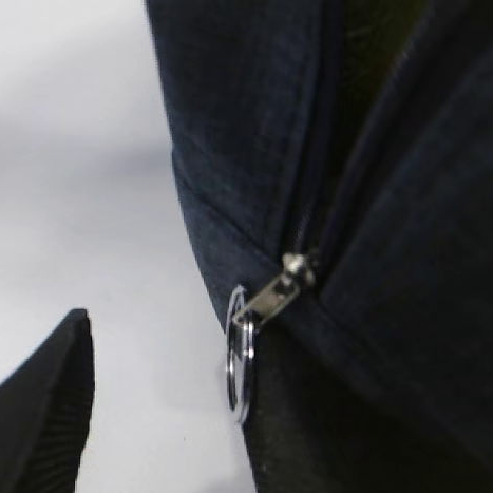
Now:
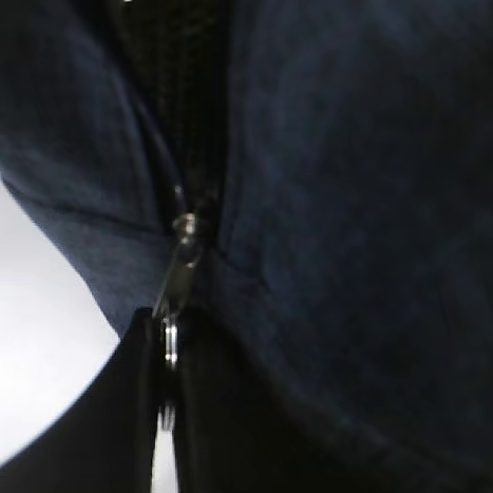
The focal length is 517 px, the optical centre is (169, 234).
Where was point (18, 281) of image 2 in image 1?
[134, 272]
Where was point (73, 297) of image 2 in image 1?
[186, 289]
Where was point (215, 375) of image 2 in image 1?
on the gripper
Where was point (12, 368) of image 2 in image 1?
[133, 350]
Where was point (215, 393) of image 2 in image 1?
on the gripper
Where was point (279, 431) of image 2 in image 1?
on the gripper
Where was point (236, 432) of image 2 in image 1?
on the gripper
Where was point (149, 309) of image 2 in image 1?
on the gripper
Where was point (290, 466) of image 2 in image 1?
on the gripper
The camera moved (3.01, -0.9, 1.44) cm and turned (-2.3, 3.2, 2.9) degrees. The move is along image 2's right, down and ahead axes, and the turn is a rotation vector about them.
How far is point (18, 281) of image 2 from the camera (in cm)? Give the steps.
Same point in image 1: (134, 272)
Lens distortion: small
Corrected for the turn = (134, 272) rotated by (2.3, -3.2, -2.9) degrees = (106, 254)
Parallax in x = 106 - 18 = 88 px
Pixels from centre = 106 - 169 = -63 px
Depth = (focal length * move right - pixels from centre * move ahead) / parallax = (517 * 3.01 - (-63) * 1.44) / 88 = (1556.17 - (-90.72)) / 88 = 1646.89 / 88 = 18.7 cm
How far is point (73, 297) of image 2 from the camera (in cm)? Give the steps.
Same point in image 1: (186, 289)
Lens distortion: small
Corrected for the turn = (186, 289) rotated by (2.3, -3.2, -2.9) degrees = (159, 268)
Parallax in x = 159 - 73 = 86 px
Pixels from centre = 159 - 169 = -10 px
Depth = (focal length * move right - pixels from centre * move ahead) / parallax = (517 * 3.01 - (-10) * 1.44) / 86 = (1556.17 - (-14.4)) / 86 = 1570.57 / 86 = 18.3 cm
